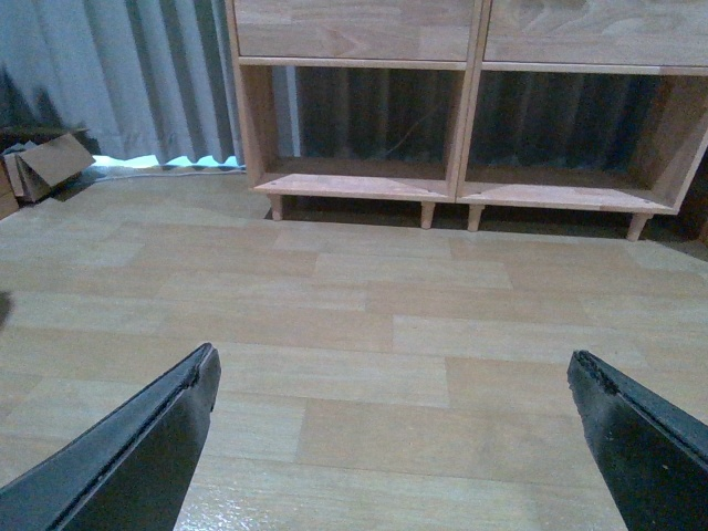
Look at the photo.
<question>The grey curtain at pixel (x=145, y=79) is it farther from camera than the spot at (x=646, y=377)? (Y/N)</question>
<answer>Y</answer>
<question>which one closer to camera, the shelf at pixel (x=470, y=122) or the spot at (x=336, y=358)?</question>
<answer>the spot at (x=336, y=358)</answer>
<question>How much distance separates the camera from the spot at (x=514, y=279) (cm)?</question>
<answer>approximately 107.7 centimetres</answer>
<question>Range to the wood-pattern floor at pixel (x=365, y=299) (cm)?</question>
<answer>approximately 99.8 centimetres</answer>
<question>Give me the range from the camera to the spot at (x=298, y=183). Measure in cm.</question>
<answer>approximately 134.6 centimetres</answer>
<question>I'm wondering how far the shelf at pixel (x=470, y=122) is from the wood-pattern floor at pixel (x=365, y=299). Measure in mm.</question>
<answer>approximately 549 millimetres</answer>
